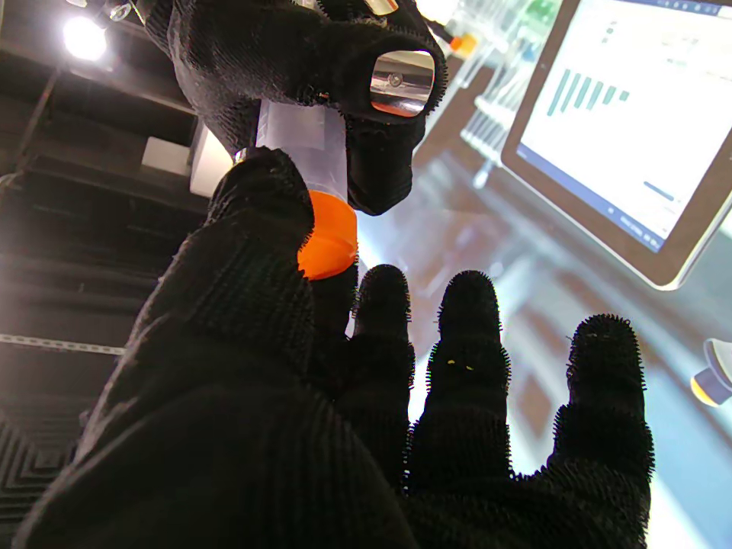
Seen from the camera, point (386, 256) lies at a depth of 1021 mm.
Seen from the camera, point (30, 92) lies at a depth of 3955 mm.
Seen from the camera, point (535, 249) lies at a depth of 719 mm.
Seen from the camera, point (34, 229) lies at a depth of 3106 mm.
